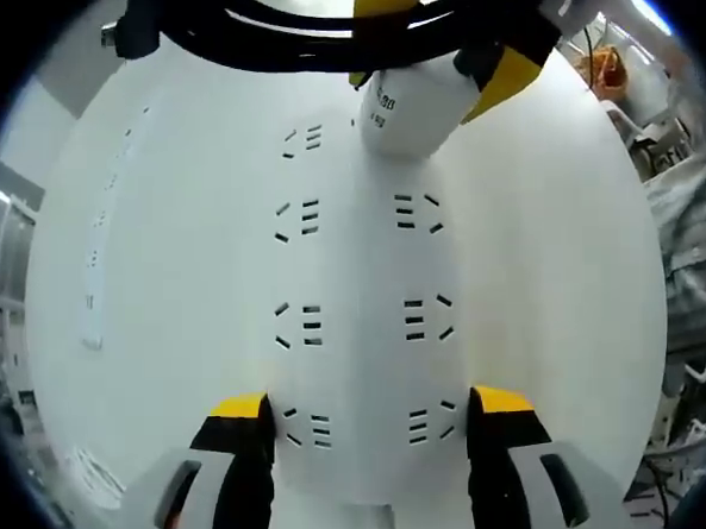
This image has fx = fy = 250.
1. how far away is the point at (x=241, y=138) from the camera in this shot
Answer in metres.
about 0.160 m
2. how far away is the point at (x=313, y=380) from the camera in this shot
Answer in metres.
about 0.086 m
3. how far away is the point at (x=256, y=211) from the camera in this shot
Answer in metres.
about 0.144 m
4. how far away is the point at (x=186, y=281) from the camera in this shot
Answer in metres.
about 0.138 m
5. how far away is the point at (x=272, y=113) from the camera in this shot
Answer in metres.
about 0.163 m
6. how far away is the point at (x=214, y=304) from the camera in this shot
Answer in metres.
about 0.133 m
